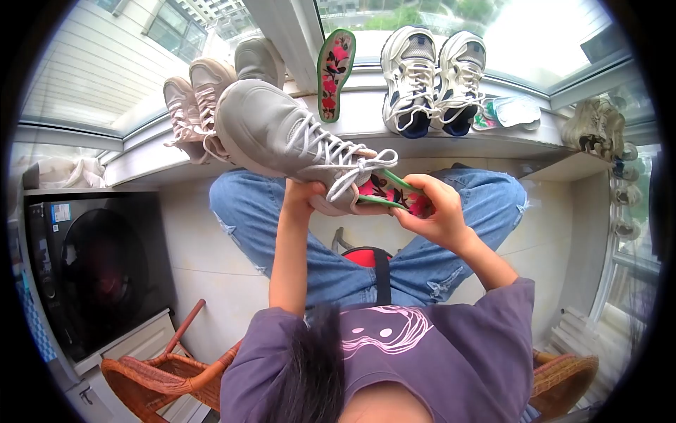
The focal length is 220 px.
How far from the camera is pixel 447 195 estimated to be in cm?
21.4

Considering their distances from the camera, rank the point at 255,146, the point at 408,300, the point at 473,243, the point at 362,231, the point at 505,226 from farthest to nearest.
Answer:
the point at 362,231
the point at 408,300
the point at 505,226
the point at 473,243
the point at 255,146

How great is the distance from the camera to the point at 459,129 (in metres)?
0.36

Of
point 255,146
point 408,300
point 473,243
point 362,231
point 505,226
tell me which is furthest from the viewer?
point 362,231

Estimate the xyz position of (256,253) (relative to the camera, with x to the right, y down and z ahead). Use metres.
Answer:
(-0.156, 0.090, 0.397)

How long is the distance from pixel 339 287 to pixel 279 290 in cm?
14.4

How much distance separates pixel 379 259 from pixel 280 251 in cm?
25.2

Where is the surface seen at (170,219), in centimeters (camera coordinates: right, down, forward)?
(-87.4, 6.4, 89.1)

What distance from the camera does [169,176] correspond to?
878 millimetres

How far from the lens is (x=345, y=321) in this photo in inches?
12.20

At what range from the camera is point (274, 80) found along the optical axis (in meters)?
0.33

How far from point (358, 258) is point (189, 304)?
0.99 metres

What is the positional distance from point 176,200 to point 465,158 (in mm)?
1347

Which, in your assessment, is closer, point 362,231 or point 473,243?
point 473,243

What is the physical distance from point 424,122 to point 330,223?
526 mm

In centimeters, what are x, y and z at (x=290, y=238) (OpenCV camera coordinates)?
(-7.0, 4.8, 32.5)

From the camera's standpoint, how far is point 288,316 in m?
0.31

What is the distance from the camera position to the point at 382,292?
40.2 cm

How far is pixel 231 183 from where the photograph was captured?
38.3 cm

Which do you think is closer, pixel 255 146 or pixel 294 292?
pixel 255 146

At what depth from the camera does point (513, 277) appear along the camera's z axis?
237 mm

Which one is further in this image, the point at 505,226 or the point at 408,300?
the point at 408,300

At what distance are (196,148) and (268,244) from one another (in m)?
0.28
